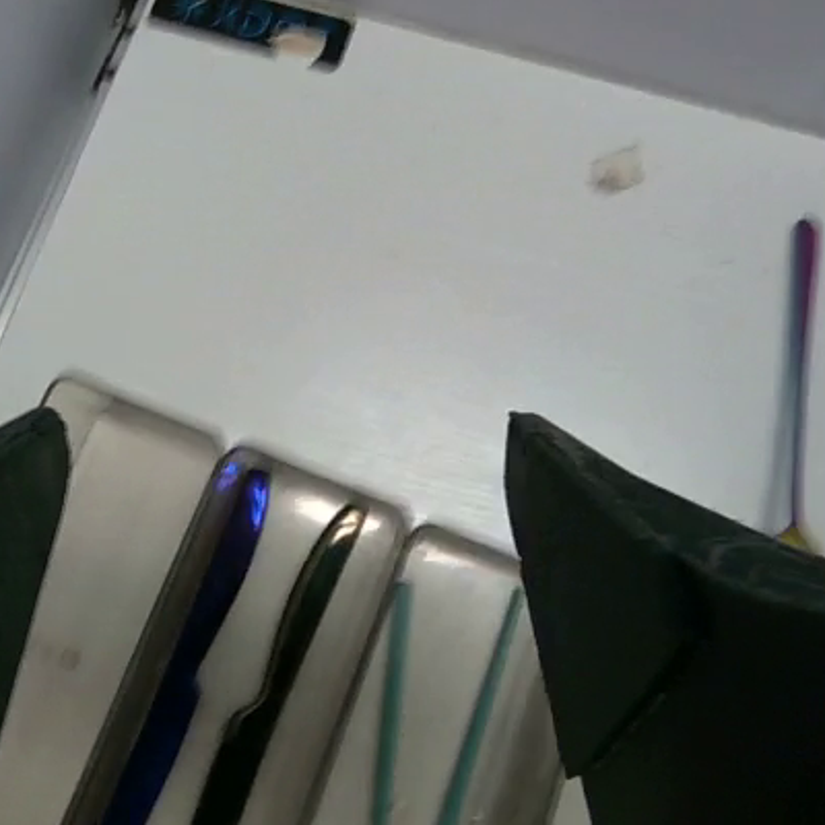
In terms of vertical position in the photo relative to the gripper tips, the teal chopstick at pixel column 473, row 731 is further down.
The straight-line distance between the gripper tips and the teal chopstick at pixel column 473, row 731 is 0.261 m.
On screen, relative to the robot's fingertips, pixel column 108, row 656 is lower.
